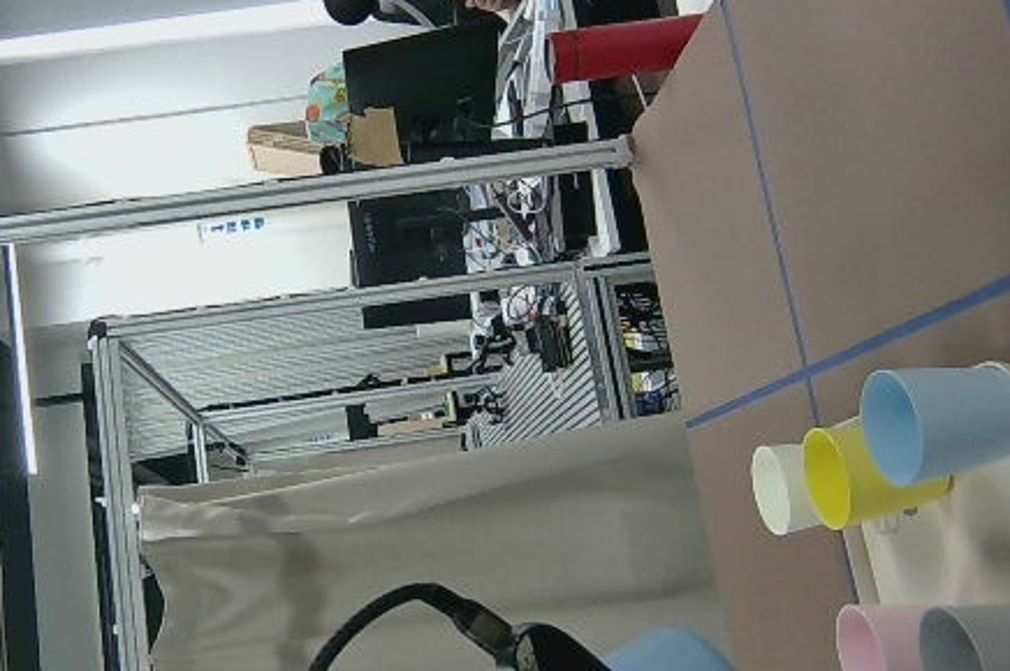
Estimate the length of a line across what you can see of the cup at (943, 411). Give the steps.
Physical size: about 6.6 cm
Opposite edges: (932, 368), (959, 471)
Size in the image = sqrt((959 - 932)^2 + (471 - 368)^2) = 106 px
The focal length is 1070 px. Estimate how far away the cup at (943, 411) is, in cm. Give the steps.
Distance from the camera = focal length * physical size / size in the image = 1070 * 6.6 / 106 = 66.6 cm
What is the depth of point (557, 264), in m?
2.08
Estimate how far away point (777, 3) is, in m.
0.96
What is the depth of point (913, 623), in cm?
75.4
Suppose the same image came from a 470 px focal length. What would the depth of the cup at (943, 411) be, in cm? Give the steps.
Distance from the camera = focal length * physical size / size in the image = 470 * 6.6 / 106 = 29.3 cm
